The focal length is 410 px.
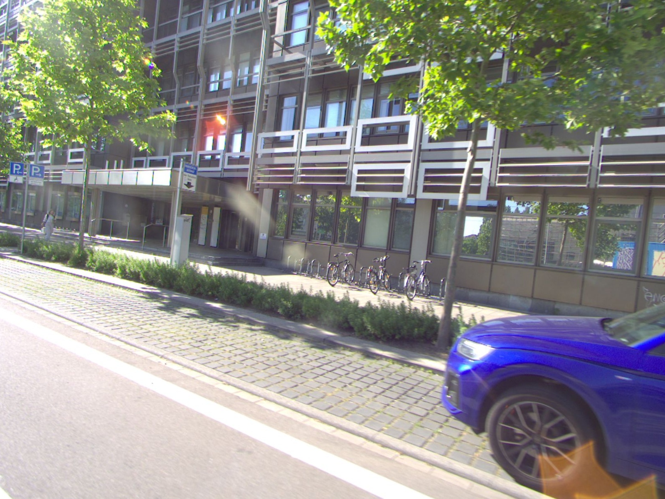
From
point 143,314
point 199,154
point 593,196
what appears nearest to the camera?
point 143,314

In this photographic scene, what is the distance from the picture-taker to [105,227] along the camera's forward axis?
27012 mm

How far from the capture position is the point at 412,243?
1427cm

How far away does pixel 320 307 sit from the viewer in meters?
7.61

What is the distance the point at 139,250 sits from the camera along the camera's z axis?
19033 mm

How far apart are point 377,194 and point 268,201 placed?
618 centimetres

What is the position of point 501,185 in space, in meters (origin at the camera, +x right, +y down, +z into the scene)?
(4.85, -1.77, 11.70)

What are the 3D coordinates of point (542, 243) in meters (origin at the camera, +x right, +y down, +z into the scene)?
(6.21, -0.17, 12.00)

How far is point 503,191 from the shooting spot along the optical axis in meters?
12.6

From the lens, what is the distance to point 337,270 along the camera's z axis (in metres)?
13.7

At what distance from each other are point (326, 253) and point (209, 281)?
25.1 feet

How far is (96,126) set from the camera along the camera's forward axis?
39.0 ft

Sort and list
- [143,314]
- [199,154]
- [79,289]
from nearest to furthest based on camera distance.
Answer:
[143,314] → [79,289] → [199,154]

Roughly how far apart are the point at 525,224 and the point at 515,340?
10.3m

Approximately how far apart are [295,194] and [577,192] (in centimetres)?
1170

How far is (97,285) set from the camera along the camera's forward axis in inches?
390

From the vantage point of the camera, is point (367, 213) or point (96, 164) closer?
point (367, 213)

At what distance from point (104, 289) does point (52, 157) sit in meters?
25.3

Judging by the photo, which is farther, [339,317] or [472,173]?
[339,317]

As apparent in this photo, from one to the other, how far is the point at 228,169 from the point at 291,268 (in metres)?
7.88

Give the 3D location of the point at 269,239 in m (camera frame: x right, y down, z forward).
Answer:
(-2.79, -0.43, 18.25)

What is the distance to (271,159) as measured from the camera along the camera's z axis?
55.7ft

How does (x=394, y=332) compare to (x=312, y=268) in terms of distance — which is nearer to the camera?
(x=394, y=332)
